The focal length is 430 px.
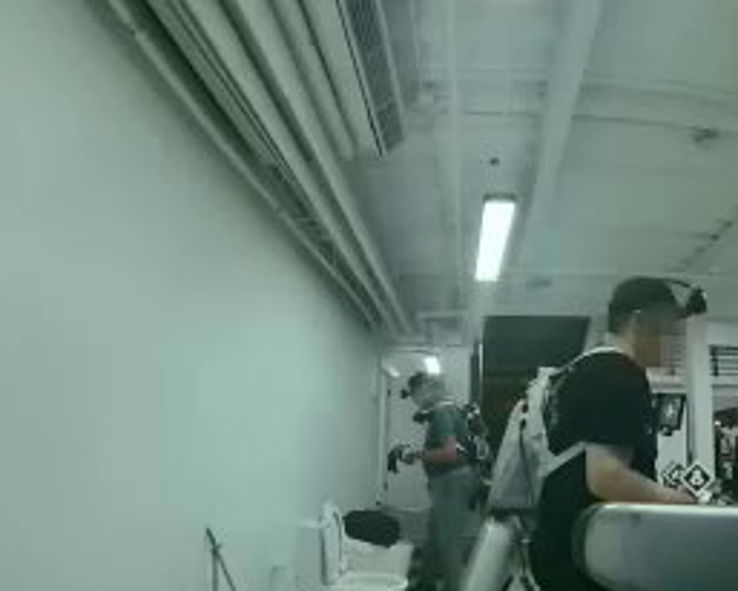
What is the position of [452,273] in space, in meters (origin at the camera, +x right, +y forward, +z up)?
(0.761, 4.039, 0.213)

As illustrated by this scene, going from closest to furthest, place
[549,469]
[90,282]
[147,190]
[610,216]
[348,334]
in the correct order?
[549,469] → [90,282] → [147,190] → [610,216] → [348,334]

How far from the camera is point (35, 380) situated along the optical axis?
1.100 metres

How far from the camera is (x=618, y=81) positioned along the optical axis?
6.238 feet

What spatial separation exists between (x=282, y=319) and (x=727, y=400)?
4.135 meters

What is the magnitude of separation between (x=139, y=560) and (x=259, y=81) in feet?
6.110

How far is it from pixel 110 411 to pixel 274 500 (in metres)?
1.334

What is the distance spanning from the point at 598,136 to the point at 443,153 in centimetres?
88.6

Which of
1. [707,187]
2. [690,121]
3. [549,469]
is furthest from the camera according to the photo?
[707,187]

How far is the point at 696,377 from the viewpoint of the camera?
132.11 inches

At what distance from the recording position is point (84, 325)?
1.303m

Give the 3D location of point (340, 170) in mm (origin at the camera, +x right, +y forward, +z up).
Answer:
(-153, 2312, 646)

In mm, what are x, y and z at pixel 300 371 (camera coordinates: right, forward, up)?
(-470, 2918, -499)

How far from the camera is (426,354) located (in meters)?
4.619

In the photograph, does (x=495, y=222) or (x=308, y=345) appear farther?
(x=308, y=345)

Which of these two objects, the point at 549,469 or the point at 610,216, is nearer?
the point at 549,469

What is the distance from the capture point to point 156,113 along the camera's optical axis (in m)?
1.693

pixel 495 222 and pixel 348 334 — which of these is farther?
pixel 348 334

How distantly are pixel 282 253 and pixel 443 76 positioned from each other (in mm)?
1394

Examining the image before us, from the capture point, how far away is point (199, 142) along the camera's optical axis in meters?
1.985

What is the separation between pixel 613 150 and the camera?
2.340m

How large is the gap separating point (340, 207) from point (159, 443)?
163.5 cm

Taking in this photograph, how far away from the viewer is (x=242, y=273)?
232.2cm
